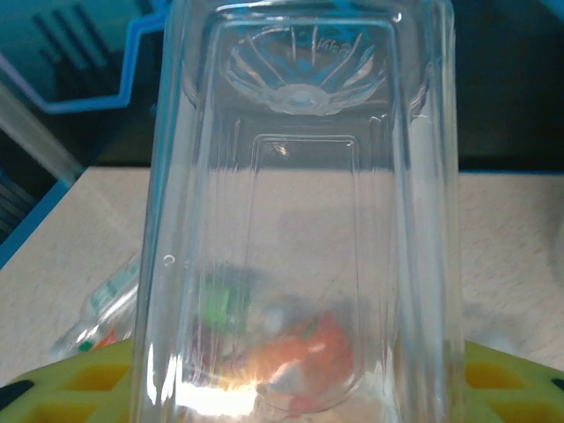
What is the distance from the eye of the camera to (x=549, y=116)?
1.292 ft

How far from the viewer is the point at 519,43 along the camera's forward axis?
34.7cm

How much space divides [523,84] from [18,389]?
47.6 centimetres

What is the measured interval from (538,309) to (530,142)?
0.692 ft

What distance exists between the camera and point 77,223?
25.38 inches

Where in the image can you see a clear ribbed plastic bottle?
(300,220)

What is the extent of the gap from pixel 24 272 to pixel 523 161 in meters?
0.80

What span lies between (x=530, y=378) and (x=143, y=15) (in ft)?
1.75

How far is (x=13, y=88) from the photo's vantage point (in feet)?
2.10

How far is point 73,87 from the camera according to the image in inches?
23.26

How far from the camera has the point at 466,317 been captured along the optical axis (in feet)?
1.16

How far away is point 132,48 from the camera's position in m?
0.49

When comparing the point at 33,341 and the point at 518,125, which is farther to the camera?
the point at 33,341

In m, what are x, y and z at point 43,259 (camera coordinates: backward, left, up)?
(-0.605, 0.425, -0.079)

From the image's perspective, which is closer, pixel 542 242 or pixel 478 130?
pixel 542 242

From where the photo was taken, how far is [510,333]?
33.4 centimetres

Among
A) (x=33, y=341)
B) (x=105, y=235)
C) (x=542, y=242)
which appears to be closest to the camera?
(x=542, y=242)

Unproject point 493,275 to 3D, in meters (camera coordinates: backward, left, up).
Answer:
(-0.373, -0.230, -0.066)
